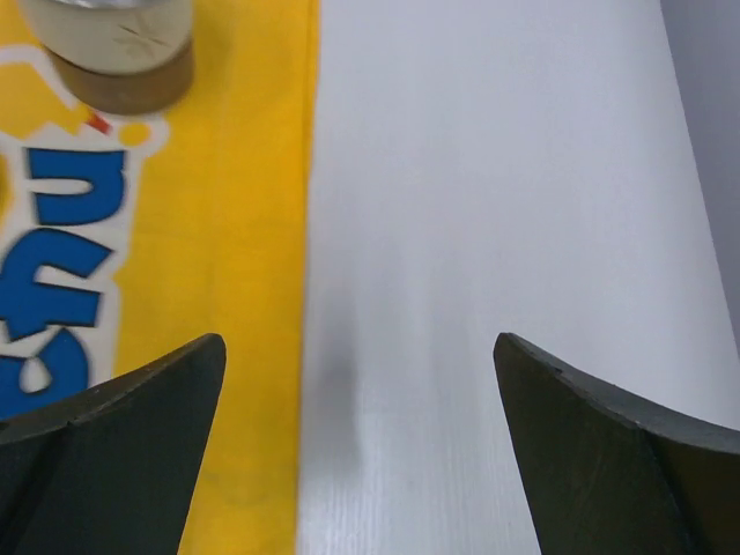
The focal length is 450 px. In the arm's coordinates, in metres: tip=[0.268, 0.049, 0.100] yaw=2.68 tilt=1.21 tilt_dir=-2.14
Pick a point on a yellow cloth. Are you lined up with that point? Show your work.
Yellow cloth: at (209, 243)
Where the gripper would land, going straight down: (311, 376)
Error right in the picture ~ -0.057 m
Error up in the picture ~ 0.065 m
Picture right, in the arm's axes = (cos(yaw), sin(yaw)) = (cos(2.68), sin(2.68)) = (-0.895, 0.445)
Picture up, in the arm's axes = (-sin(yaw), cos(yaw)) = (-0.445, -0.895)
Move = error right * picture right + error up * picture up = -0.057 * (-0.895, 0.445) + 0.065 * (-0.445, -0.895) = (0.022, -0.084) m
New position = tip + move = (0.268, 0.049) + (0.022, -0.084) = (0.290, -0.035) m
Distance to move = sqrt(0.022**2 + (-0.084)**2) = 0.087 m
Lined up (within 0.02 m)? 0.087 >= 0.02, so no
